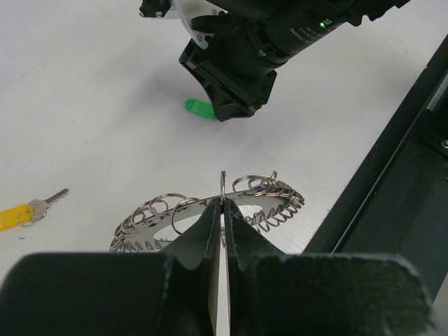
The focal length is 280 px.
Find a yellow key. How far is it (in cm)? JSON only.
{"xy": [19, 215], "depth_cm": 31.9}
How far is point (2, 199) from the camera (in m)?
0.327
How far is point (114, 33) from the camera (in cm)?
41.5
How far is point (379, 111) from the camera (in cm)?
43.0
